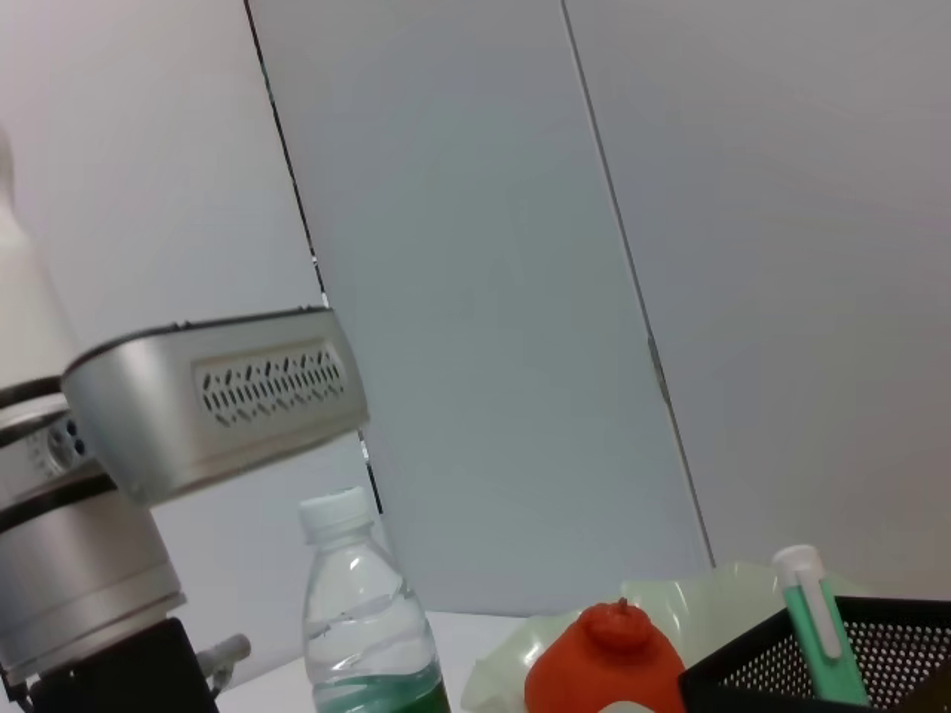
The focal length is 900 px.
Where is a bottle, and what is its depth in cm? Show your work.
Pixel: (364, 623)
Edge pixels: (303, 620), (417, 597)
Apparent span = √((417 - 303)² + (620 - 597)²) = 116 px
Physical span ≈ 5.4 cm
Distance = focal length · physical span / apparent span = 900 · 5.4 / 116 = 41.9 cm
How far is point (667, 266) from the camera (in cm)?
62.2
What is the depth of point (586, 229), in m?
0.672
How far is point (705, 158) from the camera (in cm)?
58.5
